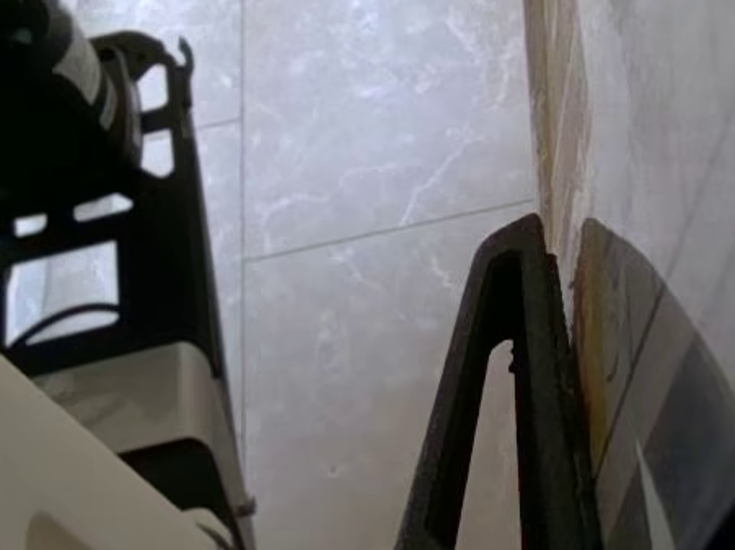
Operator: Give me the depth of point x=0, y=36. Use m. No need to be exact. Number only.
Robot: 0.5
Operator: depth from camera for point x=429, y=355
Use m. No need to be exact. Number only.
Robot: 1.5
Operator: which of point x=455, y=101 and point x=163, y=137 does the camera see from farther away
Robot: point x=455, y=101
Operator: How far does point x=429, y=77 lie from the point of view of this shot? Use m. No need to be exact. Number only.
Robot: 1.8
Operator: In terms of distance from the camera, does point x=434, y=298 exceed point x=351, y=100?
Robot: No
Operator: How far is point x=163, y=137 to point x=429, y=77? Use m. No need to be exact. Number only.
Robot: 1.2
Operator: Measure point x=434, y=298 to point x=351, y=100, straight line. Use m. No need to be exact. Number only.
Robot: 0.4
